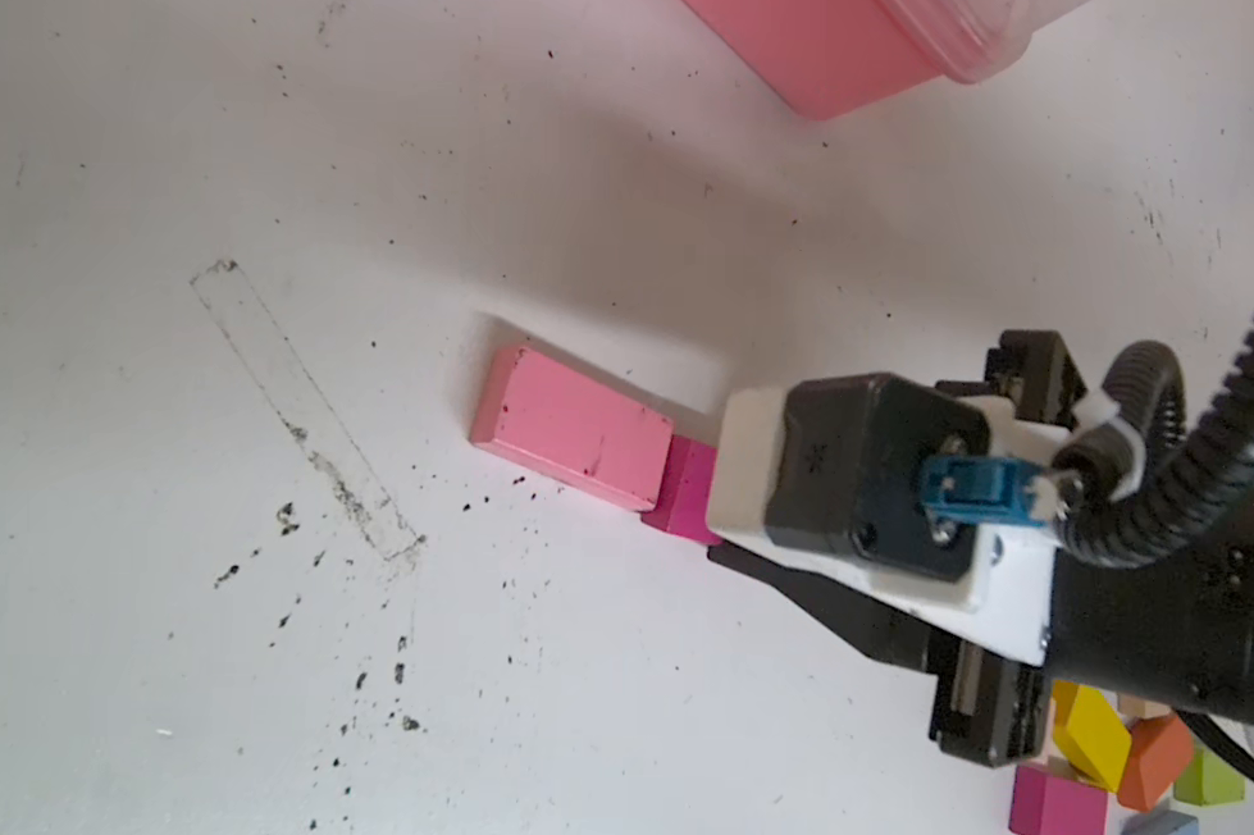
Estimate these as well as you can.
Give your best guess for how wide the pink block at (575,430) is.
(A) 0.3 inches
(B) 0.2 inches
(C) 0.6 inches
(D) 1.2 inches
D
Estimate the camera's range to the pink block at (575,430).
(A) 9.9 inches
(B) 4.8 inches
A
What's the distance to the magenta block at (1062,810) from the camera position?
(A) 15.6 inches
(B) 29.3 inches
A
